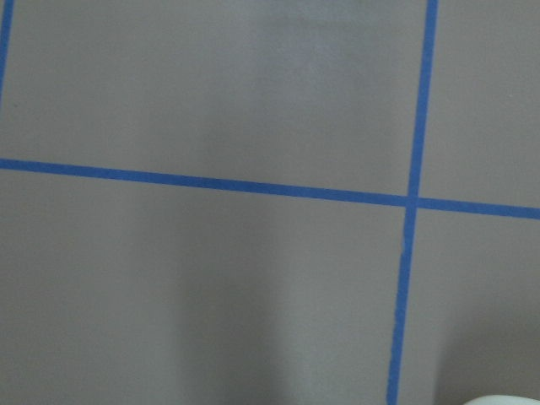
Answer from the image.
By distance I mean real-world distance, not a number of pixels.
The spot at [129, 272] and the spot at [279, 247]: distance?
~14.2 centimeters.

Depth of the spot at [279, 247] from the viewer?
~35.7 centimeters.

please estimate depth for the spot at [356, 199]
~35.4 centimeters.

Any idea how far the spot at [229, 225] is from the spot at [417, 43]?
~23.8 centimeters.

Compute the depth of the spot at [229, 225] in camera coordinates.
~36.0 centimeters.

